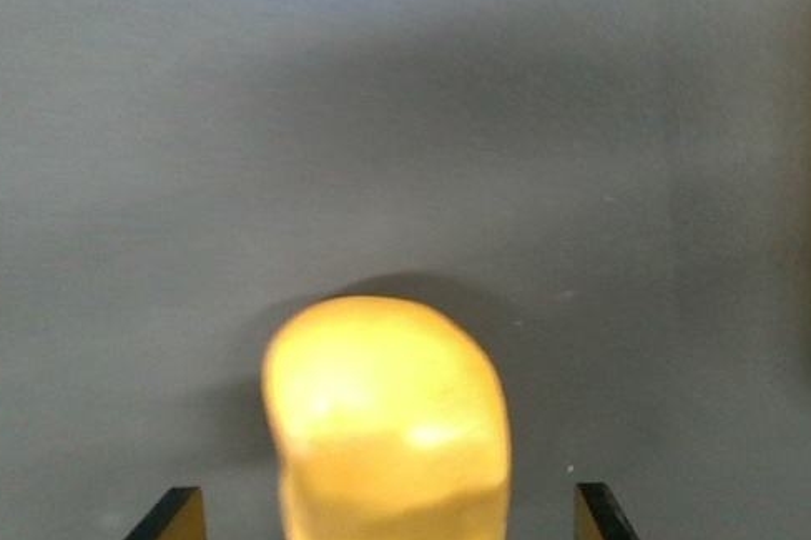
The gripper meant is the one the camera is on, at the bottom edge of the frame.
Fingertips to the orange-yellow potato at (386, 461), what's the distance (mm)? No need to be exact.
Roughly 29 millimetres.
